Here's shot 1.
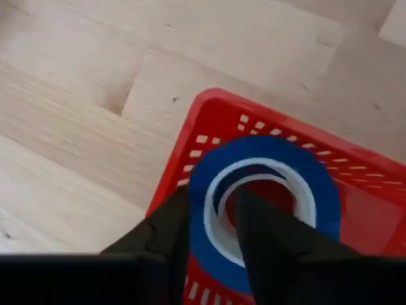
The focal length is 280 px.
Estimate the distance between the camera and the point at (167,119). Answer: Approximately 16.9 centimetres
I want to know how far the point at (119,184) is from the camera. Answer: Approximately 17.7 centimetres
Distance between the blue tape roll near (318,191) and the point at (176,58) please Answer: Approximately 10.9 centimetres
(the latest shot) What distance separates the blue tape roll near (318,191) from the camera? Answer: Approximately 10.9 centimetres
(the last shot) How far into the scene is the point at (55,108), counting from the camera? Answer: Approximately 17.8 centimetres
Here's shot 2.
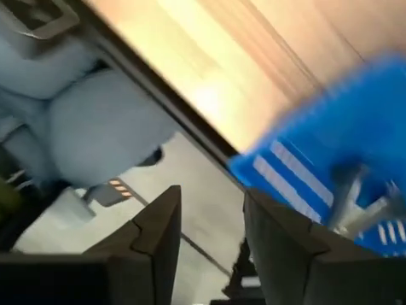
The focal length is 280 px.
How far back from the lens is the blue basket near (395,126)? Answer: Approximately 18.8 centimetres
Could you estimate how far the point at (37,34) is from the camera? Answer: Approximately 19.2 centimetres
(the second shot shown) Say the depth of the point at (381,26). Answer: Approximately 16.0 centimetres
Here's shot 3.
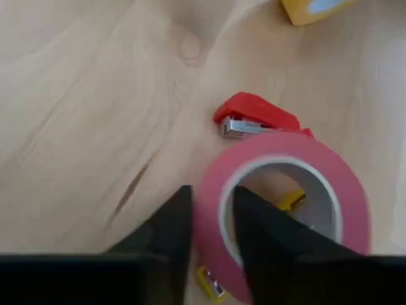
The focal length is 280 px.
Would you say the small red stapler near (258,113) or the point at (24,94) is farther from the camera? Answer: The small red stapler near (258,113)
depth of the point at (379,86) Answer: Approximately 19.7 centimetres
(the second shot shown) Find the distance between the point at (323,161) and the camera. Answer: Approximately 22.5 centimetres
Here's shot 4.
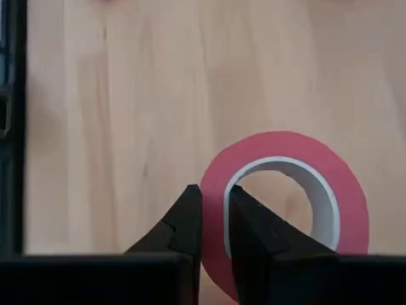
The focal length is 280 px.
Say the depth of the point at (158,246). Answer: Approximately 6.1 centimetres
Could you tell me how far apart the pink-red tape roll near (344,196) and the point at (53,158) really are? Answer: Approximately 24.9 centimetres
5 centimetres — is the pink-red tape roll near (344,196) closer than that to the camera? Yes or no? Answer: No
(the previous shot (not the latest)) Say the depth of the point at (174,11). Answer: Approximately 14.5 centimetres
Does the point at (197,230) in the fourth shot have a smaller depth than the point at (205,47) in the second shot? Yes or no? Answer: Yes
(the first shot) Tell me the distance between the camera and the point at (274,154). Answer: Approximately 11.1 centimetres
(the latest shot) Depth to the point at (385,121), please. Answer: Approximately 21.9 centimetres
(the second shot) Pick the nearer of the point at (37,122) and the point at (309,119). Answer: The point at (309,119)
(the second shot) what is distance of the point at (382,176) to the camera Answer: Approximately 21.5 centimetres
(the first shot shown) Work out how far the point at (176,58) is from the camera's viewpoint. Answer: Approximately 16.5 centimetres
